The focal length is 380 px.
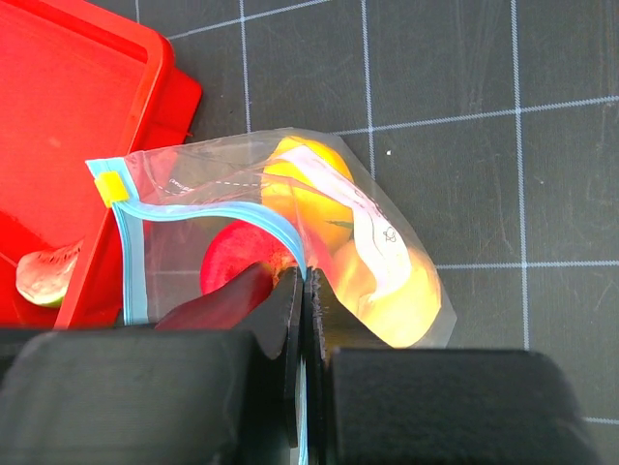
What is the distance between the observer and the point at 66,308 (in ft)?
0.960

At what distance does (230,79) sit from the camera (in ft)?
1.080

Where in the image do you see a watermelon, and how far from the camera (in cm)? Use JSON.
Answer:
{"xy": [44, 276], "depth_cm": 35.7}

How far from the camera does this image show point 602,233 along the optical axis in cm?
25.2

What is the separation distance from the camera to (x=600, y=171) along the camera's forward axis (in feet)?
0.824

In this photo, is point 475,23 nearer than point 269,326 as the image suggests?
No

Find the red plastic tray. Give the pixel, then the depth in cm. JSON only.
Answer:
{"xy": [77, 97], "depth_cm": 37.8}

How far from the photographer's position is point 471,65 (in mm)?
272

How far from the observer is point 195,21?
1.107ft

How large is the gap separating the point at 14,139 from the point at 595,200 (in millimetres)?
541

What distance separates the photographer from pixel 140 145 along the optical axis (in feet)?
0.909

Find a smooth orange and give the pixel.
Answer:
[408,312]

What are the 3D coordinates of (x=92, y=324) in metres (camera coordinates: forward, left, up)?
(0.332, 0.194, -0.081)

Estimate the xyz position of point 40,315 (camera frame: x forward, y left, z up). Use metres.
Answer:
(0.358, 0.259, -0.079)

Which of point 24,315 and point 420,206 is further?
point 24,315

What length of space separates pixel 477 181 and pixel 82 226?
371 mm

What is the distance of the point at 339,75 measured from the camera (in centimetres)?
30.1

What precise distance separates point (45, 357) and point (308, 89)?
1.000 feet

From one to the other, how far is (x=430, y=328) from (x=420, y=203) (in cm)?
9.4
